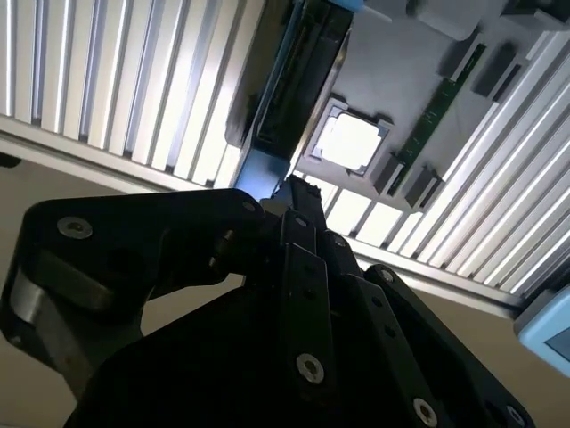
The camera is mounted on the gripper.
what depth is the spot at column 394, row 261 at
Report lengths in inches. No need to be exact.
16 in.
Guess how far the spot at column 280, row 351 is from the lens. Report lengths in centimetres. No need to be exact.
7 cm.
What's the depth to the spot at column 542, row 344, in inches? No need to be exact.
16 in.
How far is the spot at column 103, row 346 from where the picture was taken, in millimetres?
65 mm.
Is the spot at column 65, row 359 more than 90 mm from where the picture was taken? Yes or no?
No.
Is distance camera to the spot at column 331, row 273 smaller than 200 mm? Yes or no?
Yes.
